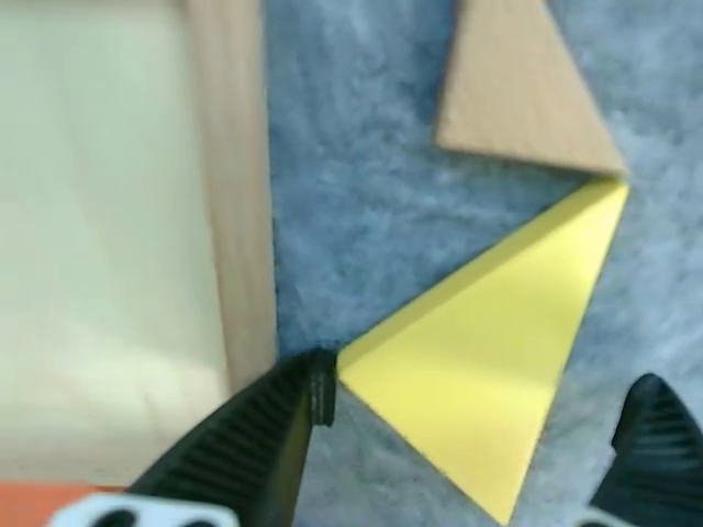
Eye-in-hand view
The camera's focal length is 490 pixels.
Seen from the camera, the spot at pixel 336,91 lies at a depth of 88 millimetres.
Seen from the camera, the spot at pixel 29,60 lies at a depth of 80 millimetres.
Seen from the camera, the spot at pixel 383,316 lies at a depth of 111 millimetres.
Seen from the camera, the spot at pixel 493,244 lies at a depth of 102 millimetres.
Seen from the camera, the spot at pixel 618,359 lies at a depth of 116 millimetres.
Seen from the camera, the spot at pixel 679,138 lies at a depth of 91 millimetres.
